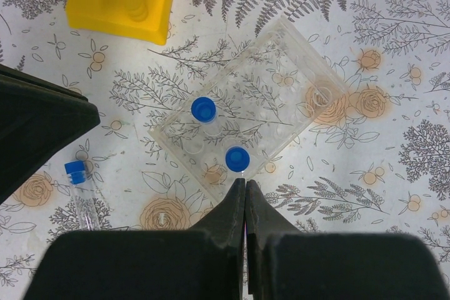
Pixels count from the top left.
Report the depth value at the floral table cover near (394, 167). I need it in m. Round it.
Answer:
0.24 m.
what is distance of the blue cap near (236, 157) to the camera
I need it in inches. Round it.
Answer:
6 in.
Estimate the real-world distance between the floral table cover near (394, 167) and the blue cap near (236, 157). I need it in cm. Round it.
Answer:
17 cm.
